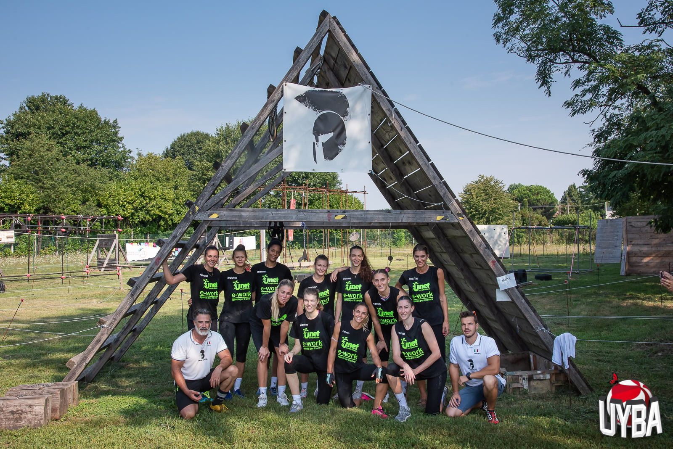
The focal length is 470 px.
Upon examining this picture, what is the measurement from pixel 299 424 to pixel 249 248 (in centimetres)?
2985

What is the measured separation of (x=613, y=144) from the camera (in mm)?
9922

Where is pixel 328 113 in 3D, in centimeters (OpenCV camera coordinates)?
(-10, -137, 583)

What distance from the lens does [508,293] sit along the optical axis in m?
5.63

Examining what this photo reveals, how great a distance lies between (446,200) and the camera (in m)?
5.60

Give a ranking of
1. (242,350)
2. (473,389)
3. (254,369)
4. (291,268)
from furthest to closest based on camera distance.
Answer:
(291,268) > (254,369) > (242,350) > (473,389)

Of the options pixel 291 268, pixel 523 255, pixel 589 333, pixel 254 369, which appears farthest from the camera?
pixel 523 255

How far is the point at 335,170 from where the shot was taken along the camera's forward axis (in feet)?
19.3

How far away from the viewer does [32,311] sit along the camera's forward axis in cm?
1211

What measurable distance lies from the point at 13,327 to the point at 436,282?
9104 millimetres

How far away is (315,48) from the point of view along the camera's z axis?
5812 millimetres

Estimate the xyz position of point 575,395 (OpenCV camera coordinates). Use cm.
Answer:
(271, 194, 535)

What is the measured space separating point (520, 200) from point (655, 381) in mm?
78875

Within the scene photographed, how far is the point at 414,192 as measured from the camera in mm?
6809

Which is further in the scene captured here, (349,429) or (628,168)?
(628,168)

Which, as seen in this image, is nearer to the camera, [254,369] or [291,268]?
[254,369]

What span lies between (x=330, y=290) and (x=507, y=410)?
7.80 ft

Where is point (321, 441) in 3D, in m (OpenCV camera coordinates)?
(-0.13, 1.92, 4.17)

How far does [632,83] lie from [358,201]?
32423 millimetres

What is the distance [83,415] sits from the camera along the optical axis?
16.3ft

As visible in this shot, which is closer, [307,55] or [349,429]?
[349,429]

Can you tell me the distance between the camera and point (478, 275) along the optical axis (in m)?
6.35

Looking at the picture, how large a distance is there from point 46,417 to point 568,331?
27.7 ft
